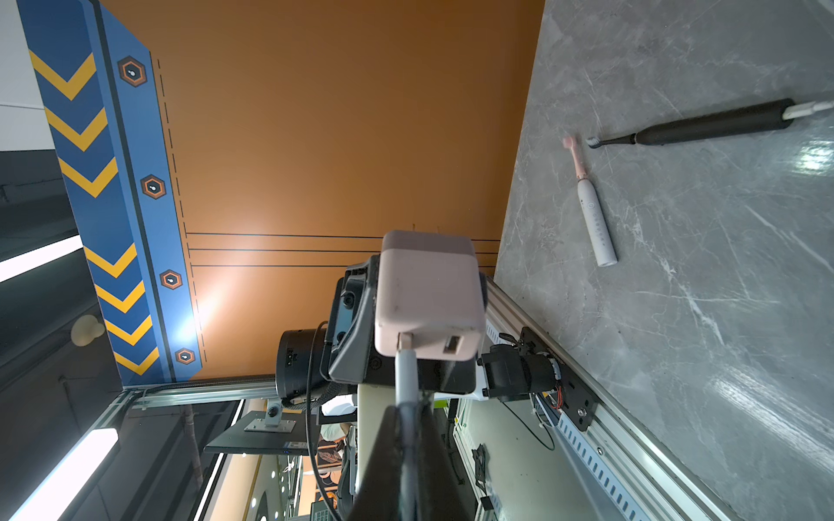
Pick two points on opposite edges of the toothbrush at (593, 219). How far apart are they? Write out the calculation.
Actual span: about 22.0 cm
Endpoints: (568, 136), (608, 266)
Span in pixels = sqrt((608 - 568)^2 + (266 - 136)^2) = 136 px
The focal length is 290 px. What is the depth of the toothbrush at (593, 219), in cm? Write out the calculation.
Depth = focal length * actual span / span in pixels = 290 * 22.0 / 136 = 46.9 cm
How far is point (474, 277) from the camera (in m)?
0.112
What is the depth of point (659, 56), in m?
0.376
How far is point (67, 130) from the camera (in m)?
0.545
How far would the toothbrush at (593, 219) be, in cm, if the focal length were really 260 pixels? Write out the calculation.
Depth = focal length * actual span / span in pixels = 260 * 22.0 / 136 = 42.1 cm
